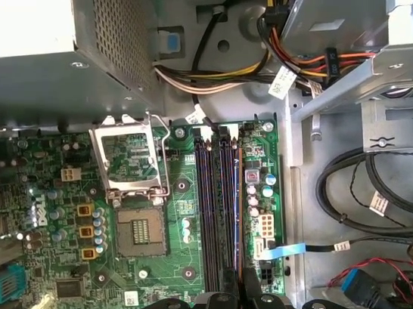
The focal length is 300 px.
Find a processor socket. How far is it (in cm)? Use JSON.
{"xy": [138, 227], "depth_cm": 25.2}
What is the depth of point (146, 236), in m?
0.253
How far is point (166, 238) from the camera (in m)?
0.252
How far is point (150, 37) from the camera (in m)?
0.224
